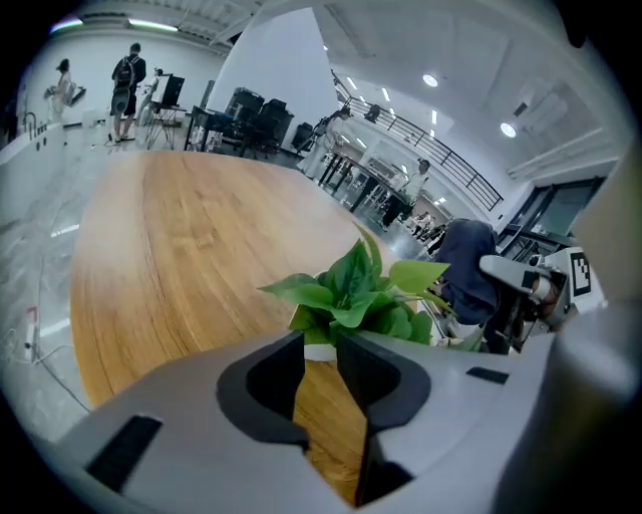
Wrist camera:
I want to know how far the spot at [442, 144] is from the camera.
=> 4.080 meters
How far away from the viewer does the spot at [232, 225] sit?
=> 0.294 meters
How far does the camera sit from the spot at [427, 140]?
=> 4.338 meters
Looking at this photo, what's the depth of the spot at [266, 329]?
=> 0.192 meters
